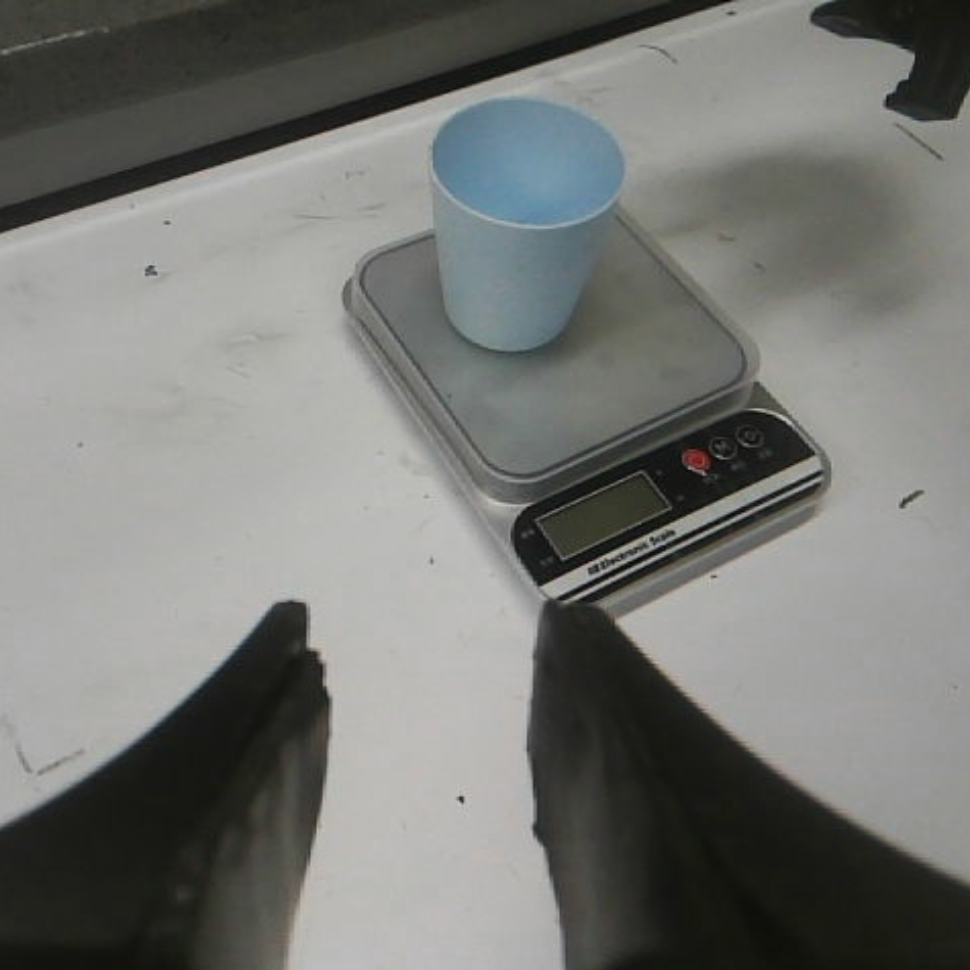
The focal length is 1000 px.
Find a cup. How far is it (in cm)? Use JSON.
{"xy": [527, 174], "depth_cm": 42.1}
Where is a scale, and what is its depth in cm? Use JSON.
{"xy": [623, 454], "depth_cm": 42.1}
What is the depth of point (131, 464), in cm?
43.7
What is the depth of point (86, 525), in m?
0.418
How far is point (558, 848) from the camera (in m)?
0.115
